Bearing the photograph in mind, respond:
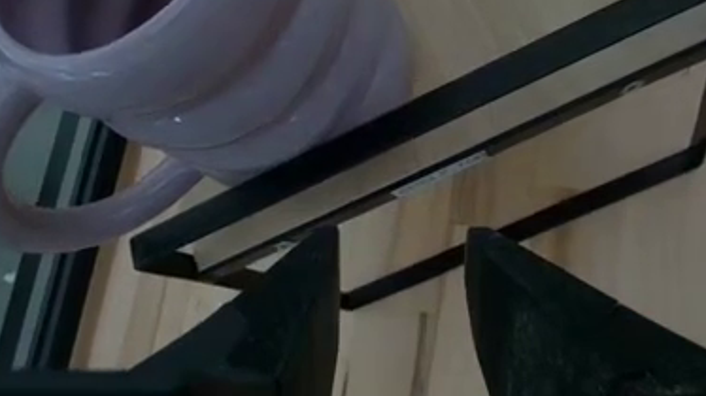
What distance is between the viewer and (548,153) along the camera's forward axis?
1.072ft

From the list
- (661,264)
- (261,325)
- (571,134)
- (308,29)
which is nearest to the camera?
(261,325)

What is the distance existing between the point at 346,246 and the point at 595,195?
0.454ft

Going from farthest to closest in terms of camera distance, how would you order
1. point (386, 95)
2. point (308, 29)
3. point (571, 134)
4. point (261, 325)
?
point (571, 134) > point (386, 95) > point (308, 29) > point (261, 325)

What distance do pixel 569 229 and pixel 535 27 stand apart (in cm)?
15.4

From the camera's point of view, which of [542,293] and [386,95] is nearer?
[542,293]

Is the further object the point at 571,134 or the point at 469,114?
the point at 571,134

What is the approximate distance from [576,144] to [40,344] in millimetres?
351

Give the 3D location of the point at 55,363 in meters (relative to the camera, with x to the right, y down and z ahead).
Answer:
(-0.189, 0.104, 0.396)

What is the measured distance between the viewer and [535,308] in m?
0.08

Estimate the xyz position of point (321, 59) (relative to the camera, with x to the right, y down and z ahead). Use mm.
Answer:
(-8, -36, 157)

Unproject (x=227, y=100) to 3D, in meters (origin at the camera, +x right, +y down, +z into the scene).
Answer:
(-0.030, -0.023, 0.146)

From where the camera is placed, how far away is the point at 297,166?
17.9 centimetres

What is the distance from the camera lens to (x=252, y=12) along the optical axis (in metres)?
0.13

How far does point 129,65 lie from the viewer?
12.3 cm

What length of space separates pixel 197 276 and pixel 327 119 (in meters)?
0.08

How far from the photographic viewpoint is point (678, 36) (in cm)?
17.5

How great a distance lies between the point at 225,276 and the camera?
8.59 inches

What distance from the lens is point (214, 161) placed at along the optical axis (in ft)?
0.56

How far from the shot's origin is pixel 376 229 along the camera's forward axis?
35.2 cm

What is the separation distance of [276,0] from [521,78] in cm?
6.9

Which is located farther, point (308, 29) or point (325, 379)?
point (308, 29)

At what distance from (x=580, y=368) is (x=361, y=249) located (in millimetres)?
286
